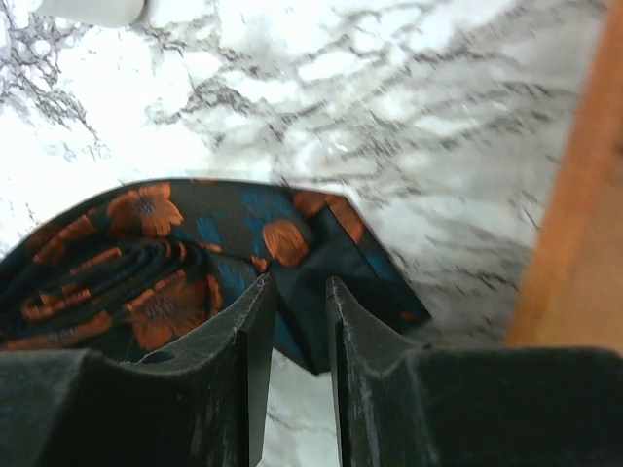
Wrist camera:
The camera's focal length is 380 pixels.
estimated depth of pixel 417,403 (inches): 1.3
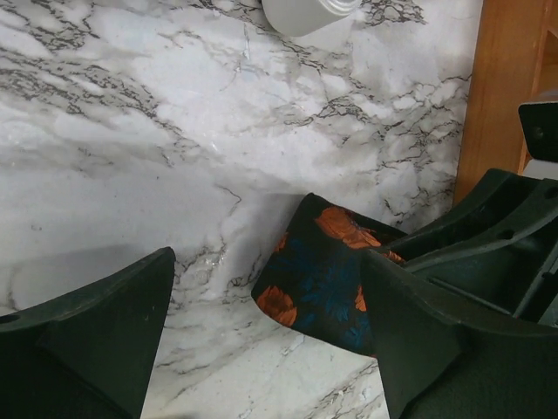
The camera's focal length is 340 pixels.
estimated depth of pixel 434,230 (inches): 8.4
